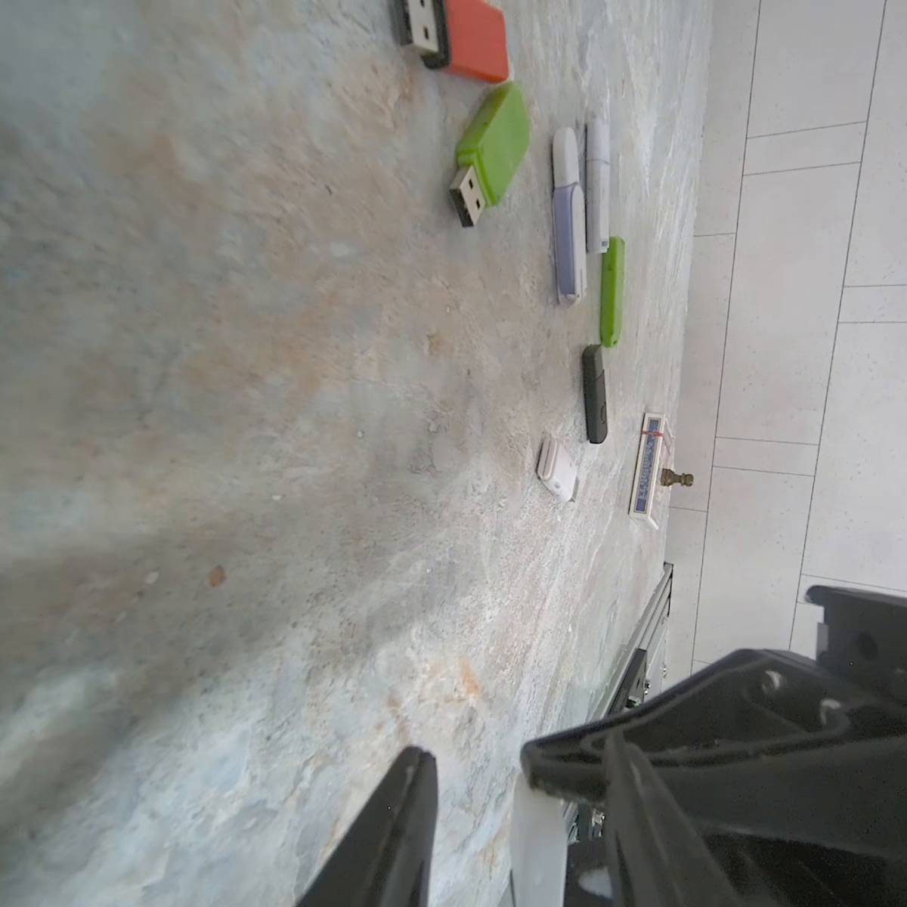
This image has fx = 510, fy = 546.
Operator: If we only count the gripper's forward direction, how far is the white cap at 556,468 from the fingertips?
Options: 0.090 meters | 0.054 meters | 0.254 meters | 0.151 meters
Robot: 0.151 meters
Operator: Is the gripper pointing at the white cap at 556,468 tightly enough, meaning within 0.01 meters?
Options: Yes | No
Robot: No
